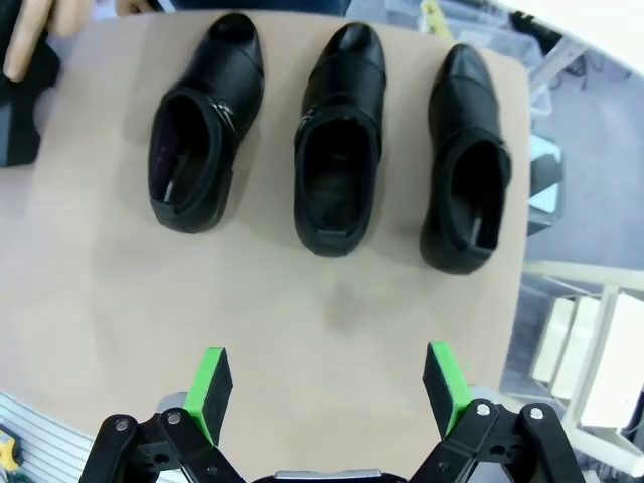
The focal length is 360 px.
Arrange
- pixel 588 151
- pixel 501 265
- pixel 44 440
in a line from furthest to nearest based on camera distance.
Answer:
pixel 588 151 > pixel 44 440 > pixel 501 265

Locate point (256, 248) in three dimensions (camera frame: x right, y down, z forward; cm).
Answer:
(-7.1, -0.1, 39.3)

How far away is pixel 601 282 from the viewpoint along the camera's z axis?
0.68 meters

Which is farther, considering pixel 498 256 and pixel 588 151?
pixel 588 151

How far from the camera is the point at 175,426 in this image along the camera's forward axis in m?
0.09

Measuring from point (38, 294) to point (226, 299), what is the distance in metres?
0.28

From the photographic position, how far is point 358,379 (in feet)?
1.27

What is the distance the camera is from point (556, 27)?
0.41 metres

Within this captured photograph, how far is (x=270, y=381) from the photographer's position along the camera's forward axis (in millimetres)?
387

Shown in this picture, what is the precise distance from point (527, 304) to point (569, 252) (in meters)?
0.29

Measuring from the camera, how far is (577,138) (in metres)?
1.28

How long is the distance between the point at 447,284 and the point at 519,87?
0.919 ft

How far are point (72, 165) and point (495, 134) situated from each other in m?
0.51

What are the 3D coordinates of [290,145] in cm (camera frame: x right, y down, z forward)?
(-3.5, -11.5, 39.7)

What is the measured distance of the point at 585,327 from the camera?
0.84 meters

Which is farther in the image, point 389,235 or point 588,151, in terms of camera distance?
point 588,151

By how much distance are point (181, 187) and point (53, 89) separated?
304mm

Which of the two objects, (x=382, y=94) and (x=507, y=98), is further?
(x=507, y=98)

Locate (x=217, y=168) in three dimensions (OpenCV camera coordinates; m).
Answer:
(-0.097, -0.075, 0.326)

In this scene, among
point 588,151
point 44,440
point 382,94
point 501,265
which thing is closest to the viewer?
point 382,94

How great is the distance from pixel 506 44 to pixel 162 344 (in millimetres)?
1602

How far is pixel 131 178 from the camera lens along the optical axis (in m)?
0.40

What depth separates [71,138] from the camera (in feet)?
1.30
